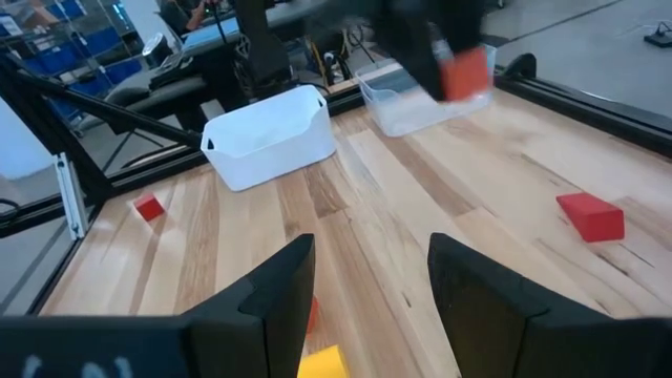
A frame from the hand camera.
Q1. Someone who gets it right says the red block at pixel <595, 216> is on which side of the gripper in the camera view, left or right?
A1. Right.

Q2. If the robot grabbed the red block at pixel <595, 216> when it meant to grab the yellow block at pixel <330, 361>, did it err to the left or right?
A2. Right.

